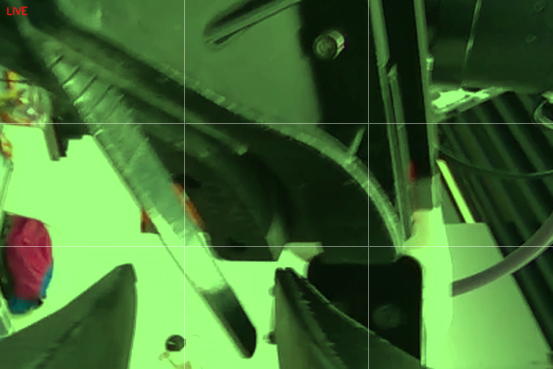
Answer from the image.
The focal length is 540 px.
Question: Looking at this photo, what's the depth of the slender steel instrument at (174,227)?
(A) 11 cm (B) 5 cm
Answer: A

